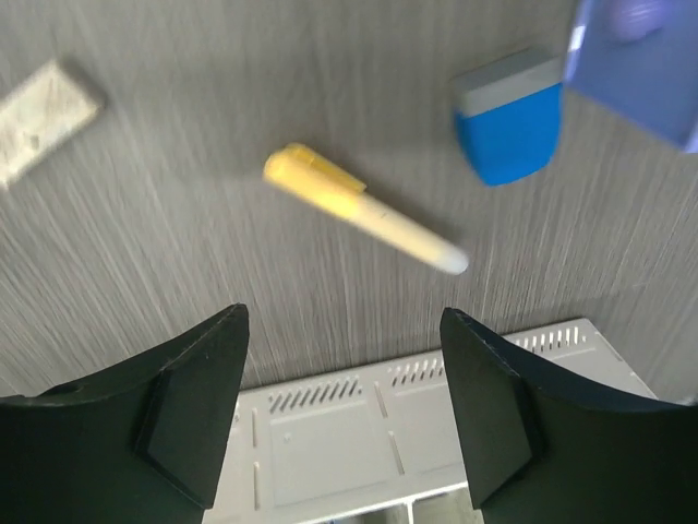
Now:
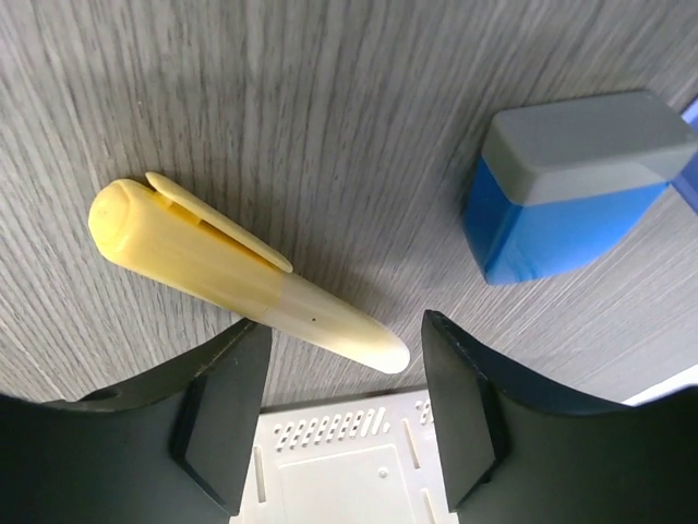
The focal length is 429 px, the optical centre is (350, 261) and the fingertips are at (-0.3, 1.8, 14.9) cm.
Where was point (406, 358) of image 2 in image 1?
[464, 263]
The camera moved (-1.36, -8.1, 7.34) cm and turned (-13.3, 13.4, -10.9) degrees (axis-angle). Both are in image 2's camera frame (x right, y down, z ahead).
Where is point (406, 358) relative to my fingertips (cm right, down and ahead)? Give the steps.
Match in image 1: (464, 263)
Lens distortion: small
With the camera's turn undone = (464, 263) rotated by (13.3, -13.4, 10.9) degrees = (370, 176)
Disparity in y = 176 − 358 = -182 px
Pixels from centre = 176 − 261 = -85 px
Depth = (focal length × move down − pixels from centre × move ahead) ÷ disparity = (429 × (-8.1) − (-85) × 7.34) ÷ (-182) = (-3474.9 − (-623.9)) ÷ (-182) = -2851 ÷ (-182) = 15.7 cm
Right of the camera = (x − centre x) × depth ÷ focal length = (406 − 350) × 15.7 ÷ 429 = 2.0 cm
Down from the camera = (y − centre y) × depth ÷ focal length = (358 − 261) × 15.7 ÷ 429 = 3.5 cm
Offset = (right, down, depth) − fingertips = (2.0, 3.5, 15.7) − (-0.3, 1.8, 14.9) = (2.3, 1.7, 0.8) cm
Between the fingers? maybe
